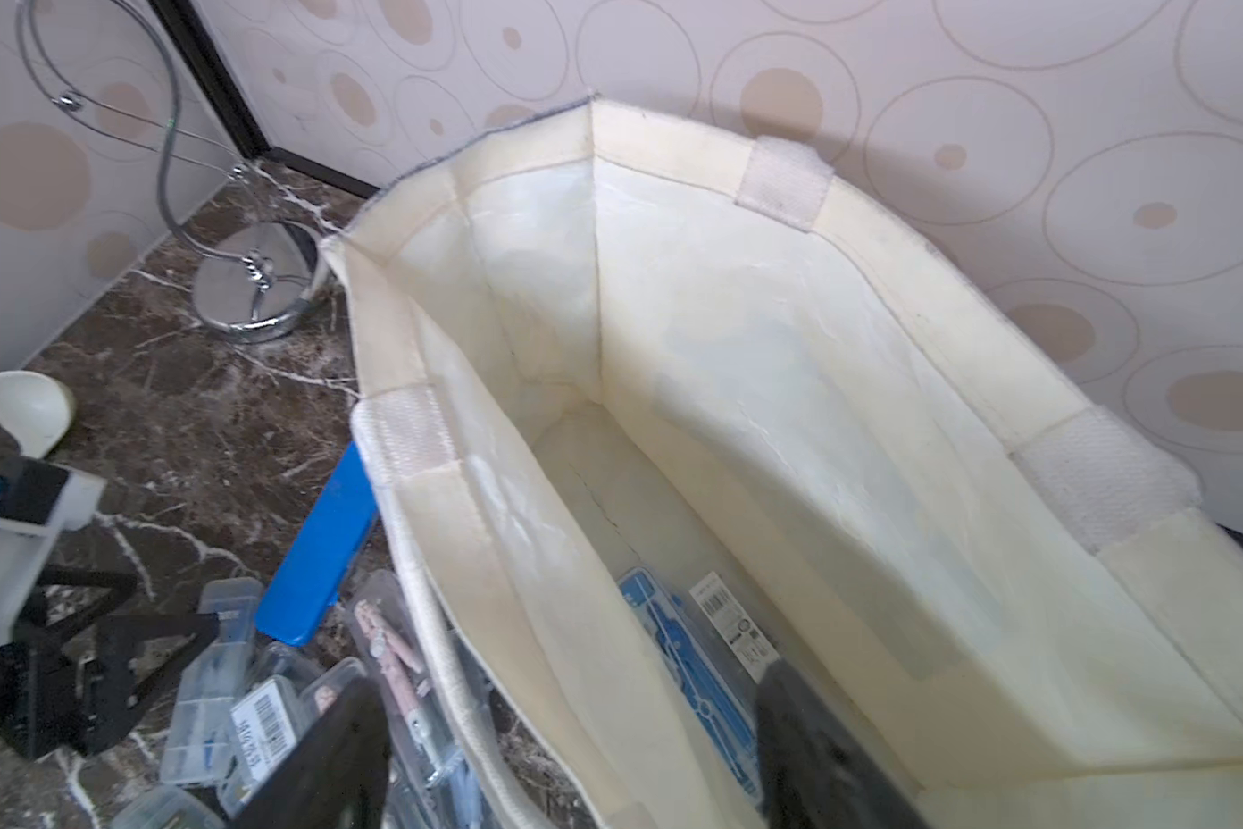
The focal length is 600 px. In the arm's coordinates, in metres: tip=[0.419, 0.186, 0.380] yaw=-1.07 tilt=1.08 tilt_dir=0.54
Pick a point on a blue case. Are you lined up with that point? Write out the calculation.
Blue case: at (301, 591)
Going straight down, the gripper lands at: (593, 754)
Offset right in the picture ≈ -0.230 m
Offset up in the picture ≈ 0.115 m
Picture right, in the arm's axes = (cos(yaw), sin(yaw)) = (cos(-1.07), sin(-1.07)) = (0.480, -0.877)
Picture up, in the arm's axes = (-sin(yaw), cos(yaw)) = (0.877, 0.480)
Move = offset right * picture right + offset up * picture up = -0.230 * (0.480, -0.877) + 0.115 * (0.877, 0.480) = (-0.010, 0.257) m
New position = tip + move = (0.419, 0.186) + (-0.010, 0.257) = (0.409, 0.443) m
Length of the move = sqrt((-0.010)^2 + 0.257^2) = 0.257 m
Lined up (within 0.02 m)? 0.257 >= 0.02, so no
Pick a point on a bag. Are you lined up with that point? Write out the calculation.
Bag: at (688, 375)
Going straight down, the gripper lands at: (593, 754)
Offset right in the picture ≈ 0.061 m
Offset up in the picture ≈ 0.206 m
Picture right, in the arm's axes = (cos(yaw), sin(yaw)) = (cos(-1.07), sin(-1.07)) = (0.480, -0.877)
Picture up, in the arm's axes = (-sin(yaw), cos(yaw)) = (0.877, 0.480)
Move = offset right * picture right + offset up * picture up = 0.061 * (0.480, -0.877) + 0.206 * (0.877, 0.480) = (0.210, 0.045) m
New position = tip + move = (0.419, 0.186) + (0.210, 0.045) = (0.629, 0.231) m
Length of the move = sqrt(0.210^2 + 0.045^2) = 0.215 m
Lined up (within 0.02 m)? 0.215 >= 0.02, so no
